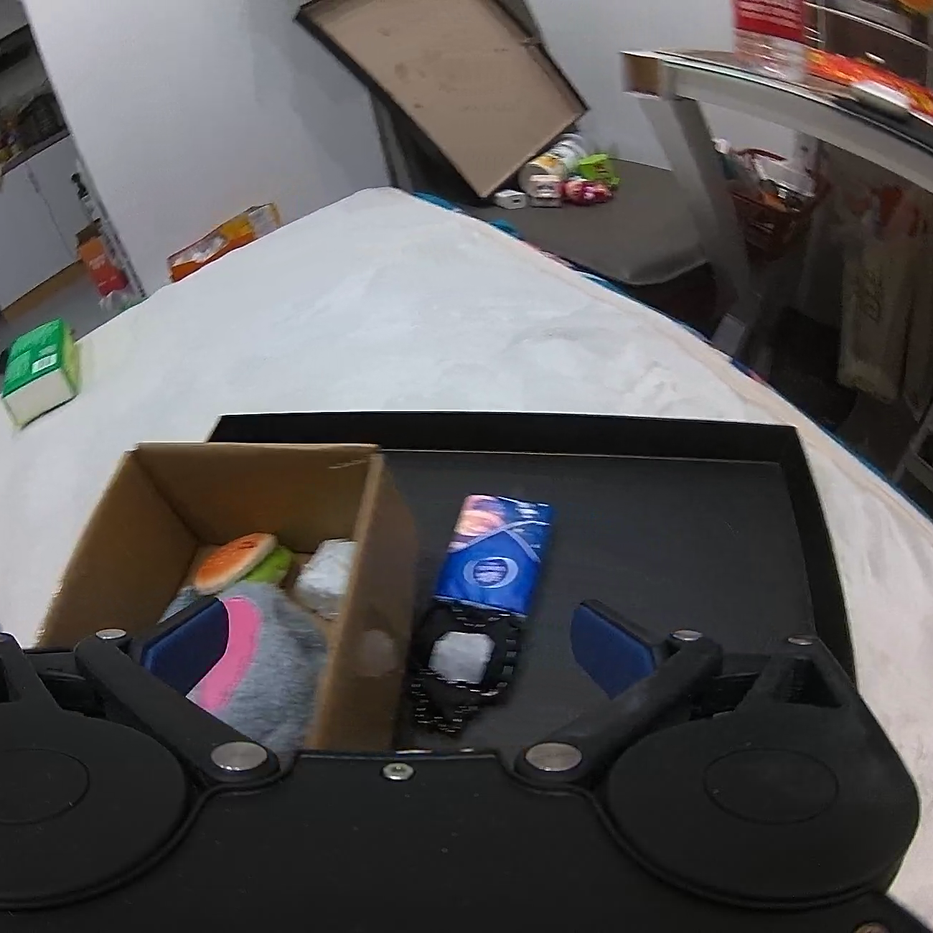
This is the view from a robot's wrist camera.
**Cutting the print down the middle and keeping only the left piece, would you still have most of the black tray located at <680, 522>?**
No

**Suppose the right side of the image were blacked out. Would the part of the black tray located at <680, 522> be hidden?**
Yes

